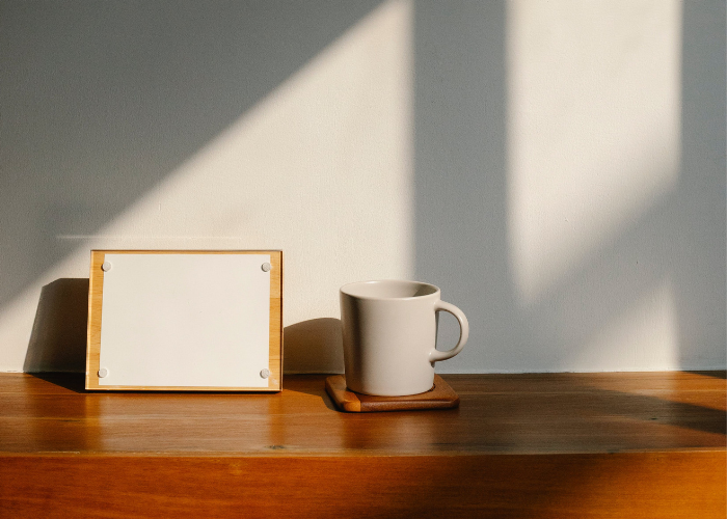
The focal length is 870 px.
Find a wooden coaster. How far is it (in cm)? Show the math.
Pixel: (391, 403)
Edge pixels: (330, 397), (458, 400)
Apparent size = sqrt((458 - 330)**2 + (400 - 397)**2) = 128 px
Real size ~ 10.7 cm
Distance = focal length * real size / apparent size = 870 * 10.7 / 128 = 72.7 cm
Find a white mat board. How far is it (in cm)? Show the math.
Pixel: (186, 320)
Edge pixels: (101, 324), (269, 318)
Apparent size = sqrt((269 - 101)**2 + (324 - 318)**2) = 168 px
Real size ~ 15.0 cm
Distance = focal length * real size / apparent size = 870 * 15.0 / 168 = 77.7 cm
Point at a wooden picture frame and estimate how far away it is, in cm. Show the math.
Pixel: (168, 256)
Edge pixels: (89, 321), (280, 315)
Apparent size = sqrt((280 - 89)**2 + (321 - 315)**2) = 191 px
Real size ~ 17.1 cm
Distance = focal length * real size / apparent size = 870 * 17.1 / 191 = 77.9 cm
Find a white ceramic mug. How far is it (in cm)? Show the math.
Pixel: (394, 336)
Edge pixels: (379, 394), (407, 281)
Apparent size = sqrt((407 - 379)**2 + (394 - 281)**2) = 116 px
Real size ~ 9.8 cm
Distance = focal length * real size / apparent size = 870 * 9.8 / 116 = 73.5 cm
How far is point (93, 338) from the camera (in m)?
0.77
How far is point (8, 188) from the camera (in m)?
0.81
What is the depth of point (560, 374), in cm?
83.2
